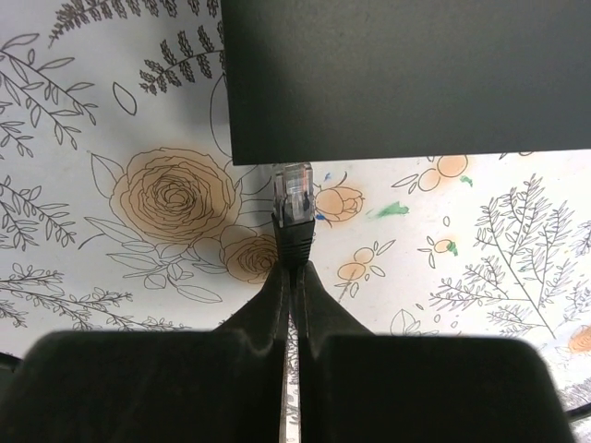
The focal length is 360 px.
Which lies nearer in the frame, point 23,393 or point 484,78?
point 23,393

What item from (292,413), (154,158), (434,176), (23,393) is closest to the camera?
(23,393)

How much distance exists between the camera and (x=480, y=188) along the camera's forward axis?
142mm

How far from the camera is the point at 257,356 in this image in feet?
0.137

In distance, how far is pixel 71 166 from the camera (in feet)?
0.356

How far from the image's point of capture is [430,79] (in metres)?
0.082

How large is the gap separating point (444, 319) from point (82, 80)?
19.6 cm

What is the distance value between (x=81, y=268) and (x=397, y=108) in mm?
122

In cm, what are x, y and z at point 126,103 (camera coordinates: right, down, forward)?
(-4.7, -3.4, 10.0)

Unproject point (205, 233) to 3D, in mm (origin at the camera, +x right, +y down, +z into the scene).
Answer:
(-33, 3, 133)

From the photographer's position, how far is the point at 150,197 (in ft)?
0.393

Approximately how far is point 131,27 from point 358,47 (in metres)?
0.057

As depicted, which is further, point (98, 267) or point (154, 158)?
point (98, 267)

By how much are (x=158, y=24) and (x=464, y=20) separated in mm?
72

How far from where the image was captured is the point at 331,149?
0.294 feet

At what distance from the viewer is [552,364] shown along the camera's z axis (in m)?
0.265

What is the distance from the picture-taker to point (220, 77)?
0.100 metres

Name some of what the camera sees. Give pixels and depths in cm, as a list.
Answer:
- black plug (294, 208): 11.6 cm
- box (406, 83): 8.2 cm
